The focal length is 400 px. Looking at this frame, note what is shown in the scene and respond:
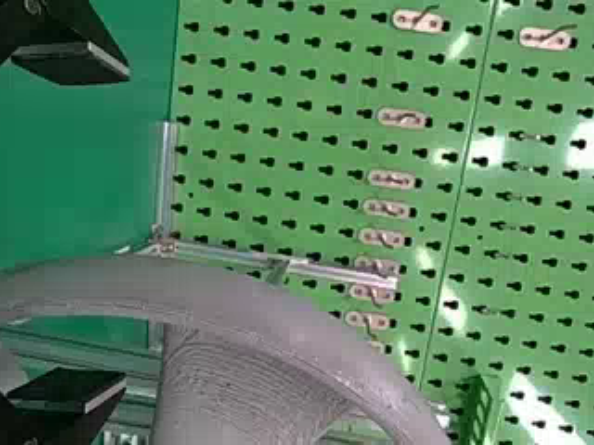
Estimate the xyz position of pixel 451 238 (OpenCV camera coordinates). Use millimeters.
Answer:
(262, 27, 661)

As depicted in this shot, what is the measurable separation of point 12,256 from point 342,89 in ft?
1.62

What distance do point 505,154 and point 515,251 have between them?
16.2cm

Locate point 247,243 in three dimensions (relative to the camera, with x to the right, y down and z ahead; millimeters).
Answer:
(-84, 37, 700)

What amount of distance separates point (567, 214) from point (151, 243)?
68.3 cm

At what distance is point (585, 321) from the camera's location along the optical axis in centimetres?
65.6

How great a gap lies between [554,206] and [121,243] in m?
0.69

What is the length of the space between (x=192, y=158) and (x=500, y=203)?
0.52 metres

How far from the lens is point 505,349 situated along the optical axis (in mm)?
679

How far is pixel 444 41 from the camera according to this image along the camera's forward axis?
2.021 feet

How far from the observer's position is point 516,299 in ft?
2.18

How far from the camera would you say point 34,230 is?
42.6cm

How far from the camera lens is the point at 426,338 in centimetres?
69.1

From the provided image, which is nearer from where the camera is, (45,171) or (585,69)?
(45,171)

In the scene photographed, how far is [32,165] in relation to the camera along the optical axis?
41.0 centimetres

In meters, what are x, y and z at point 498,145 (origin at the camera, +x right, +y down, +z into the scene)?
(0.327, -0.125, 0.630)

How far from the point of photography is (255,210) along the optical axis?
0.69 metres

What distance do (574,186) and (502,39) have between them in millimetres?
263

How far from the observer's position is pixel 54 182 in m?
0.45

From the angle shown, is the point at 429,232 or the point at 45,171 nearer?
the point at 45,171

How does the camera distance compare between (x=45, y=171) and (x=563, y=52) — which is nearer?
(x=45, y=171)
